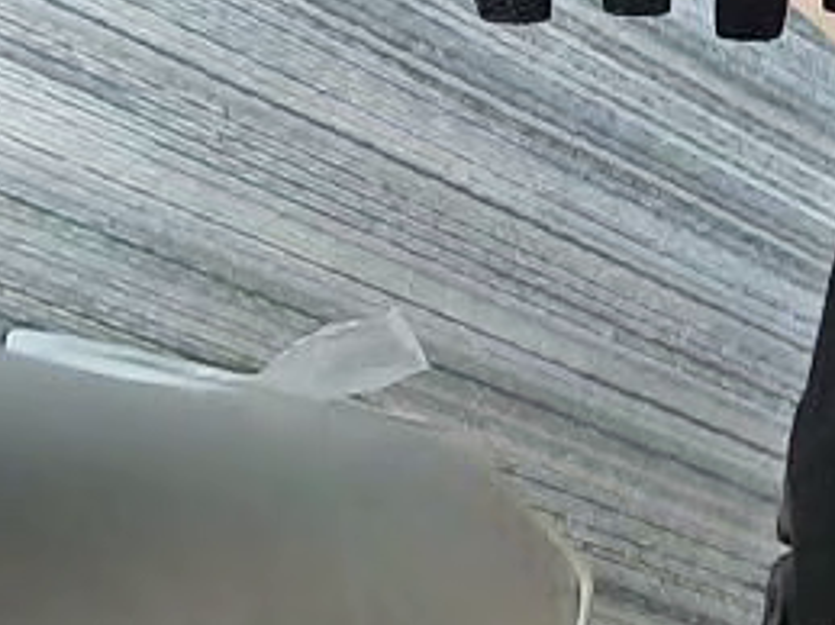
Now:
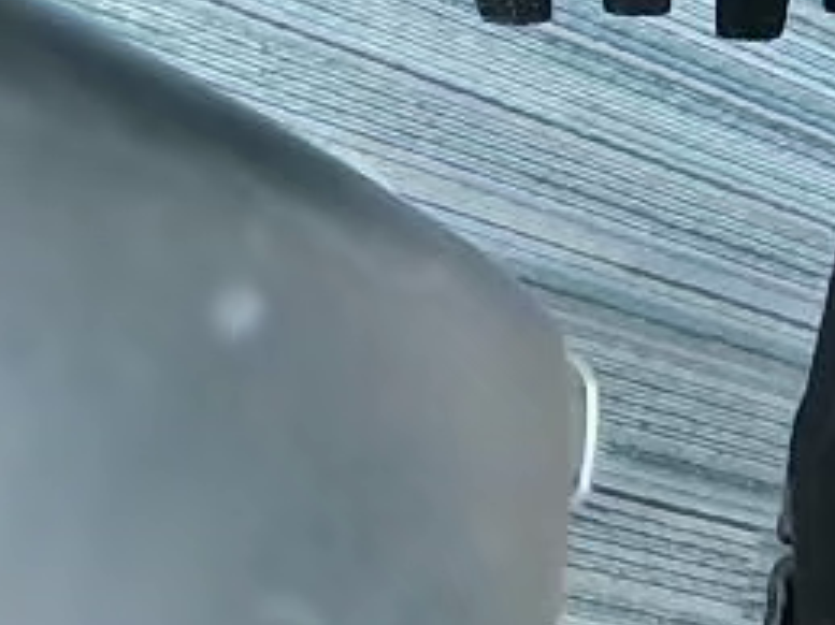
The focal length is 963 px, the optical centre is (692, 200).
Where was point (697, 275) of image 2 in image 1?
[656, 388]
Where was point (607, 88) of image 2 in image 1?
[582, 186]
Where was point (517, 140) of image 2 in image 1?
[483, 231]
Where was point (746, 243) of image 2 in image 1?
[710, 357]
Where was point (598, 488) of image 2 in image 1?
hidden
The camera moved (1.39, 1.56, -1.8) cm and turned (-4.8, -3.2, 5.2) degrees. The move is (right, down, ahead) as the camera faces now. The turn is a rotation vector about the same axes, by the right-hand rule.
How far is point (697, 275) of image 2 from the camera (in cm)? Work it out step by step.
Same point in image 1: (656, 388)
Lens distortion: small
Corrected for the turn = (656, 388) rotated by (4.8, 3.2, -5.2) degrees = (723, 306)
Shift in y = 306 - 275 = 31 px
Pixels from centre = 306 - 200 = 106 px
Depth = (focal length * move down - pixels from centre * move ahead) / shift = (963 * 1.56 - 106 * (-1.8)) / 31 = (1502.28 - (-190.8)) / 31 = 1693.08 / 31 = 54.6 cm
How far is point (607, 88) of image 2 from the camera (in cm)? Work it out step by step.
Same point in image 1: (582, 186)
Lens distortion: small
Corrected for the turn = (582, 186) rotated by (4.8, 3.2, -5.2) degrees = (631, 113)
Shift in y = 113 - 88 = 25 px
Pixels from centre = 113 - 200 = -87 px
Depth = (focal length * move down - pixels from centre * move ahead) / shift = (963 * 1.56 - (-87) * (-1.8)) / 25 = (1502.28 - 156.6) / 25 = 1345.68 / 25 = 53.8 cm
